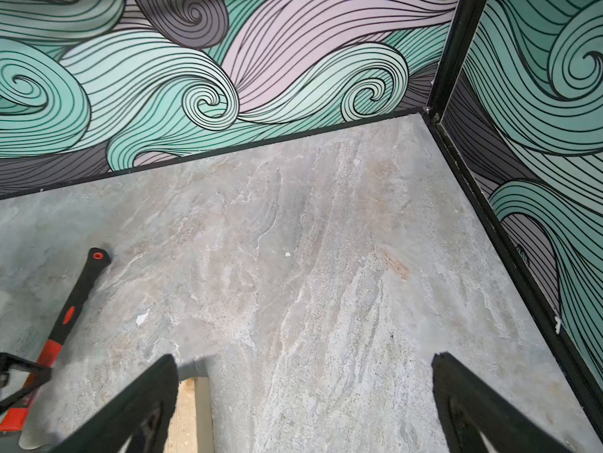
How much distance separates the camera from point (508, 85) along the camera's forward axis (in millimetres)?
400

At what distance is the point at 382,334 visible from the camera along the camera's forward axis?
1.159 ft

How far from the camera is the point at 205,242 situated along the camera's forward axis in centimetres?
45.2

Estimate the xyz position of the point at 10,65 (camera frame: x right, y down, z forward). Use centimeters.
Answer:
(-48.6, -24.9, 41.7)

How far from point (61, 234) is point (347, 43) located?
2.132ft

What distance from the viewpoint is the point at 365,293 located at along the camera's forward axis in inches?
15.02

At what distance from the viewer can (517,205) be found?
0.403 m

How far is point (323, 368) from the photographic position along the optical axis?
0.340 metres

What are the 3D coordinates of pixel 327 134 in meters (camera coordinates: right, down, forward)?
(0.058, -0.187, 0.553)

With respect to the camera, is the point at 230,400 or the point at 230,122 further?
the point at 230,122

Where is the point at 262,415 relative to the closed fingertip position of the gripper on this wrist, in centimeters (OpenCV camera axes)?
(-5.0, 17.2, 22.6)

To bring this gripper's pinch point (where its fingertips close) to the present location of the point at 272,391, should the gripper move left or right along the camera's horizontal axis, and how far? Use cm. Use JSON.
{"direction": "left", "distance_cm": 3.8}

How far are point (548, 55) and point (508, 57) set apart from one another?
0.070 meters

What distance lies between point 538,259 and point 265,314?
1.340 feet

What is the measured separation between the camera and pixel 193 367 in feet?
1.166

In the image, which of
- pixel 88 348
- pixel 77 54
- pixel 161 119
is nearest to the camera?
pixel 88 348

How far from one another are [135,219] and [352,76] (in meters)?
0.510

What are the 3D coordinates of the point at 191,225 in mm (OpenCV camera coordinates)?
(-206, -2, 474)

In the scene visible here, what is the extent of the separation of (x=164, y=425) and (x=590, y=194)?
0.454 meters

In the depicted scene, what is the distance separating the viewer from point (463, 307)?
36.0 centimetres

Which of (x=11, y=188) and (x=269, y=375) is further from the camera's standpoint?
(x=11, y=188)

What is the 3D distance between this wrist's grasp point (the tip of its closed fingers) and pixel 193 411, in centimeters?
28.2

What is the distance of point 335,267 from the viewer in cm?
40.6

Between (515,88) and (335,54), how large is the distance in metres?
0.297

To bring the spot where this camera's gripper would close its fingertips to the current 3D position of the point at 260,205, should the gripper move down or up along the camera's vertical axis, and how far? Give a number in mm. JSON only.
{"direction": "up", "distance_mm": 88}

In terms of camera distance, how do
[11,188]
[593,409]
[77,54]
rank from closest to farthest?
[593,409] < [77,54] < [11,188]

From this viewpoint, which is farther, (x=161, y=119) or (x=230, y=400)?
(x=161, y=119)
